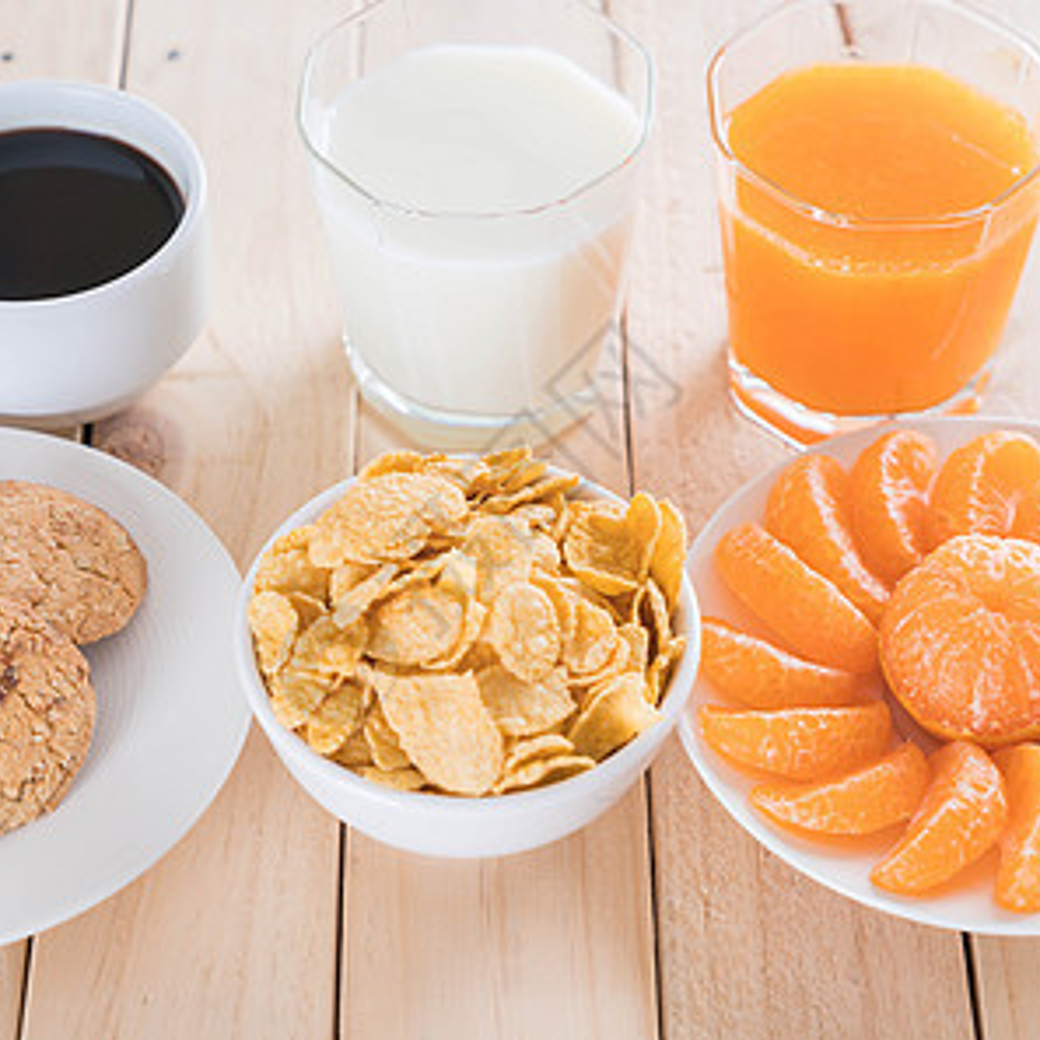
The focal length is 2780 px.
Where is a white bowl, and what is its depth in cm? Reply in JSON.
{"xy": [463, 814], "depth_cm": 63.9}
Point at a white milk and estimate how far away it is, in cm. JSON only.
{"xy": [477, 225], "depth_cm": 72.7}
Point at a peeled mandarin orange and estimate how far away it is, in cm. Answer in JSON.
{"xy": [992, 642], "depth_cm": 68.0}
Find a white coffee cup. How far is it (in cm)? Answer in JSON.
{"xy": [8, 334], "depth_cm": 73.8}
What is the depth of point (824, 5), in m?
0.762
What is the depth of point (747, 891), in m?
0.697
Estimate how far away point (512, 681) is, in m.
0.651
